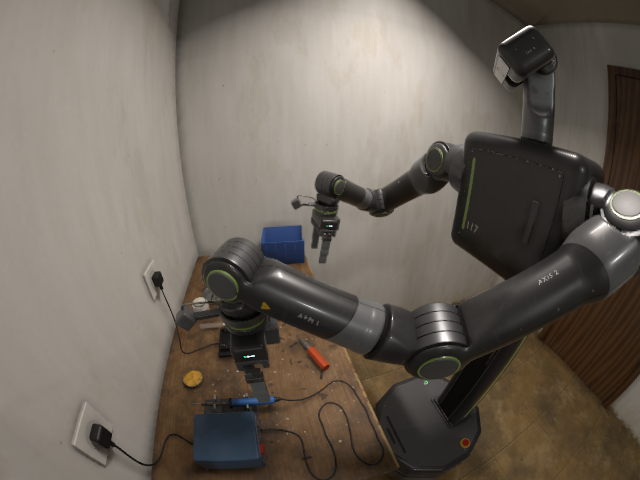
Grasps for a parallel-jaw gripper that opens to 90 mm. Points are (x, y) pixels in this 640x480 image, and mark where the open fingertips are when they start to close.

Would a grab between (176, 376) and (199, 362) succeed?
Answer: No

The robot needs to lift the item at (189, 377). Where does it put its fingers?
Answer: [[181, 385], [205, 371]]

